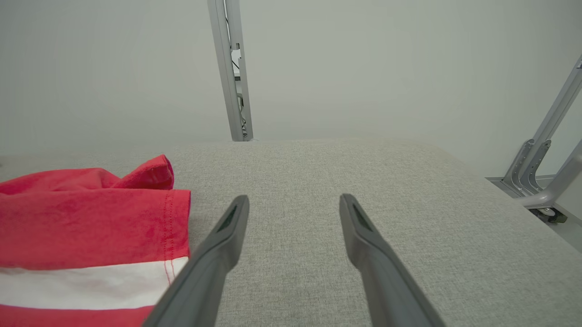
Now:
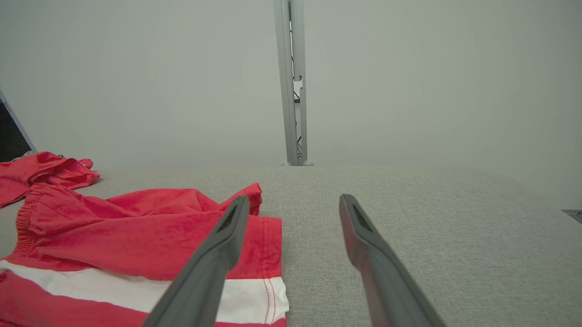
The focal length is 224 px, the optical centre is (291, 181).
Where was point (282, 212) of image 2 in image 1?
[204, 188]
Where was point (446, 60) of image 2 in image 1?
[385, 32]
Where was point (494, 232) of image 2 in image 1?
[414, 195]
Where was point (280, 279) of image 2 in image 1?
[185, 259]
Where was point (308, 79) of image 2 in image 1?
[248, 48]
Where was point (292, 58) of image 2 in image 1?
[226, 20]
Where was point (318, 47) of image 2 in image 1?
[256, 12]
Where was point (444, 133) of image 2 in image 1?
[385, 107]
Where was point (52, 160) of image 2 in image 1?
out of view
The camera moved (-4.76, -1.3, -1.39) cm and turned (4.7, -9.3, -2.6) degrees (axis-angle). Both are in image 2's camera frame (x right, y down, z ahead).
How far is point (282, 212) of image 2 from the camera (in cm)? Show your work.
Same point in image 1: (204, 188)
Lens distortion: small
Without the rotation = (204, 188) rotated by (-4.7, 9.3, 2.6) degrees = (243, 203)
Parallax in x = 243 - 282 = -39 px
Pixels from centre = 243 - 291 = -48 px
Depth = (focal length × move right - pixels from centre × move ahead) / parallax = (224 × (-4.76) - (-48) × (-1.39)) / (-39) = (-1066.24 - 66.72) / (-39) = -1132.96 / (-39) = 29.1 cm
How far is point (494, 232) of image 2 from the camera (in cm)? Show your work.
Same point in image 1: (414, 195)
Lens distortion: too large to triangulate
Estimated depth ≈ 24.7 cm
